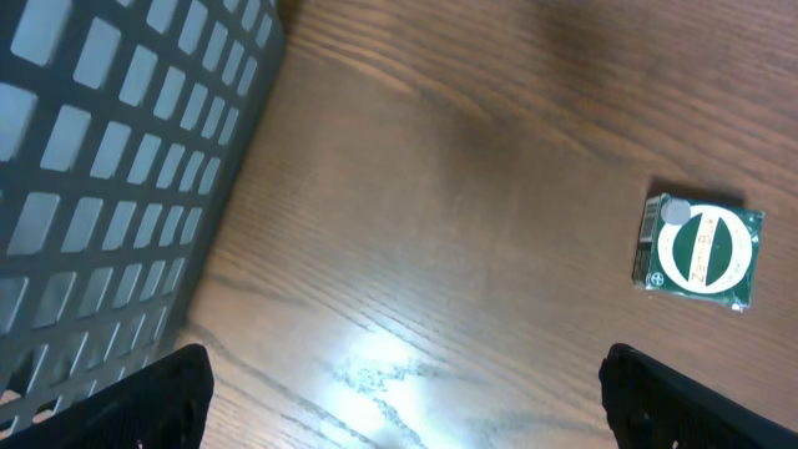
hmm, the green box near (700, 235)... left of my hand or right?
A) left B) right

B

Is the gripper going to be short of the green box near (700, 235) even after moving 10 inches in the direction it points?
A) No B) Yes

A

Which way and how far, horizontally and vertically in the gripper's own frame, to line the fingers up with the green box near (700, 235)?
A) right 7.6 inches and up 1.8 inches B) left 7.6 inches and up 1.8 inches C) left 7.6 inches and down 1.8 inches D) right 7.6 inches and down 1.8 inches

D

